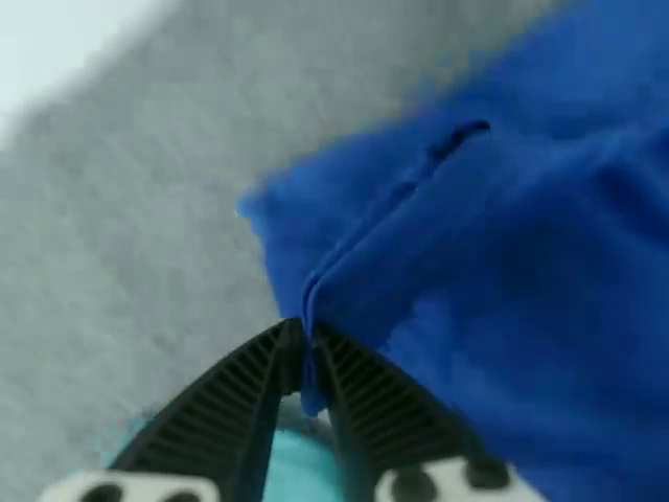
Depth to pixel (120, 196), please. In cm, please.
Answer:
26.9 cm.
Give the depth of pixel (327, 85) relative to the camera. In cm, please.
Answer:
24.1 cm.
What distance separates pixel (381, 417) from the camera? In cm, please.
Answer:
9.3 cm.
